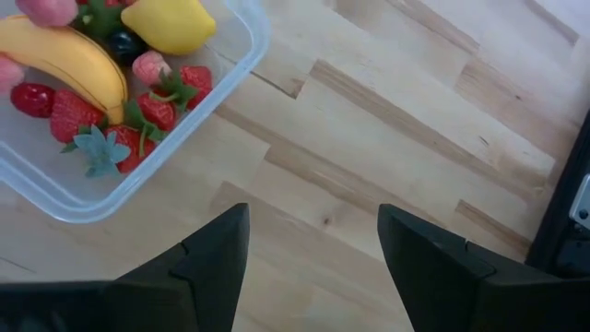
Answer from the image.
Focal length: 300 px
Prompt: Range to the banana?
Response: About 19.0 centimetres

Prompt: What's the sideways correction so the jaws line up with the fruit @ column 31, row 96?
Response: Left 18.4 centimetres

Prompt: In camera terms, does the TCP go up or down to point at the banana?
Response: Up

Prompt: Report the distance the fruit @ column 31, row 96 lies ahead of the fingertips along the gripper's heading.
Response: About 10.3 centimetres

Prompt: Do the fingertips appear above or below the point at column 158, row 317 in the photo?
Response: Above

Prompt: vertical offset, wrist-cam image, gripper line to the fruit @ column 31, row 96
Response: Up 3.0 centimetres

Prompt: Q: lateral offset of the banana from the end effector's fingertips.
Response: Left 16.4 centimetres

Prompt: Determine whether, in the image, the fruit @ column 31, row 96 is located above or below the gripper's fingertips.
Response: Above

